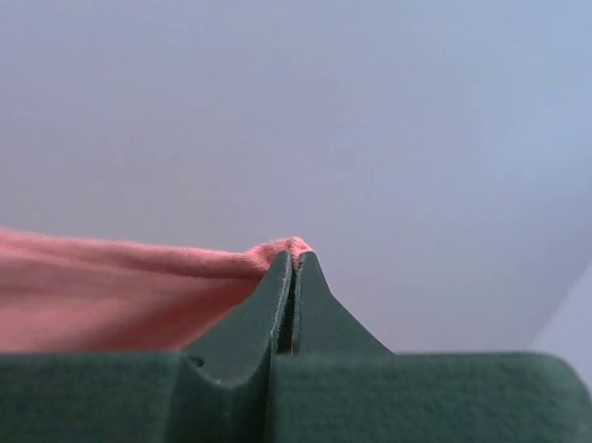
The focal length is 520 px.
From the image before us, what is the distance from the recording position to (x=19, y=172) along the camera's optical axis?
0.726 meters

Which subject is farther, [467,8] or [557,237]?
[557,237]

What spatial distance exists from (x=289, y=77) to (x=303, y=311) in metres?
0.585

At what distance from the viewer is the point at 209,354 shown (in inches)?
3.14

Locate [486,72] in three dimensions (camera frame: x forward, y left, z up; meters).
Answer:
(0.612, -0.233, 0.182)

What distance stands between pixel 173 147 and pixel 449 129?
36.0cm

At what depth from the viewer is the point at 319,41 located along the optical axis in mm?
632

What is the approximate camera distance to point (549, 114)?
61.4 cm

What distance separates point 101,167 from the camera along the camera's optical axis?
27.87 inches

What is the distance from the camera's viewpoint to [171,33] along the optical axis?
0.646 metres

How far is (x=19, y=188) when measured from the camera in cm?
73.4

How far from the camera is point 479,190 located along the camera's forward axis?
0.654 metres

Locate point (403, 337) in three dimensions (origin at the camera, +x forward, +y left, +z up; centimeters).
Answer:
(72.9, -15.2, -16.3)

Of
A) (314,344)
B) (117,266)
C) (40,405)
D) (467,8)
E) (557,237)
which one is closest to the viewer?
(40,405)

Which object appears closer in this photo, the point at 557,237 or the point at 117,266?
the point at 117,266

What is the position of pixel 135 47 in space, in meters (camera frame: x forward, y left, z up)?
(0.656, 0.205, 0.223)

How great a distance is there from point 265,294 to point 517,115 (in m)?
0.599

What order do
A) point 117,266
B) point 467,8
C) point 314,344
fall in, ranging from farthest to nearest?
point 467,8 → point 117,266 → point 314,344

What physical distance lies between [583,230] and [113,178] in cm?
62.5

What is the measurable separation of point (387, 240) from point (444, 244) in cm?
7.5

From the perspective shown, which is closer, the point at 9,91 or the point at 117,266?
the point at 117,266

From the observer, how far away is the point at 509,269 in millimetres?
676

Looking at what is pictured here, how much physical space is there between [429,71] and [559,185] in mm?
220
